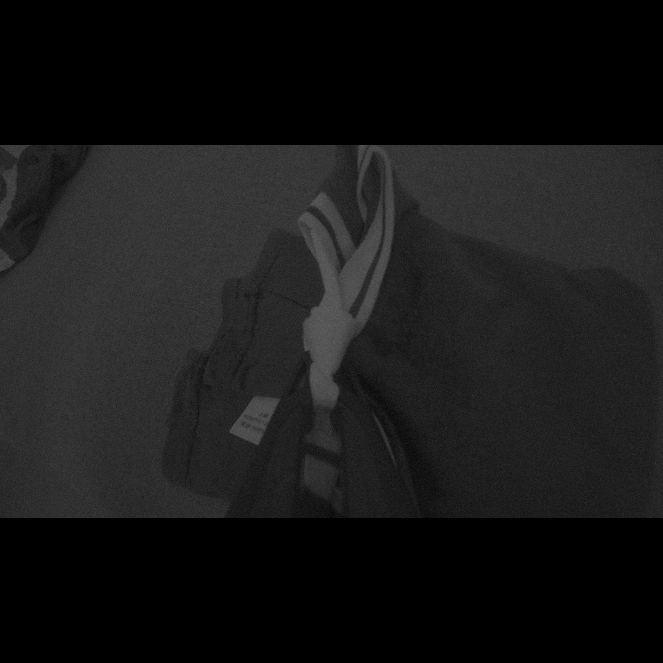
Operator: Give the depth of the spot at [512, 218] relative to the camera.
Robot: 0.164 m
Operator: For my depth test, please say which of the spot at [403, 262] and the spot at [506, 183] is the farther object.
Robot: The spot at [506, 183]
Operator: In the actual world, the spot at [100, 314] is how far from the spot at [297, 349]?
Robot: 0.206 m
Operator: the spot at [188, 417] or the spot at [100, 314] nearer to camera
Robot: The spot at [188, 417]
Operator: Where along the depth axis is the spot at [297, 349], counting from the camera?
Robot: 0.145 m
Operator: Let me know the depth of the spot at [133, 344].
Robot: 0.203 m
